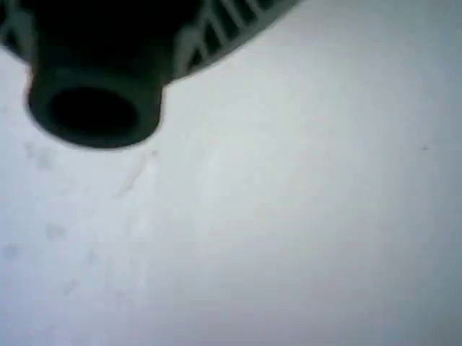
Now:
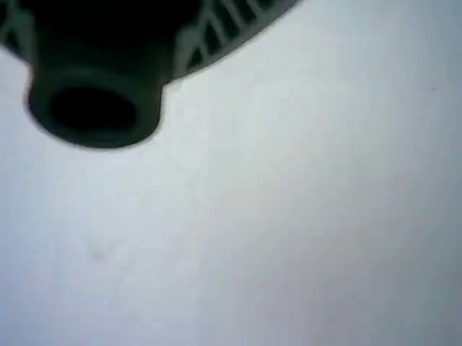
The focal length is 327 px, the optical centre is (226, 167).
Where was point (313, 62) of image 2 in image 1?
out of view
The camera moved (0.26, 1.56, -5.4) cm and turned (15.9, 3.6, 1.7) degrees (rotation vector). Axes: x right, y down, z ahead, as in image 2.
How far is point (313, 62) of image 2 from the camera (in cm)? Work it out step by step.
Match in image 1: out of view, so can't triangulate
Depth by eye ≈ 30.2 cm
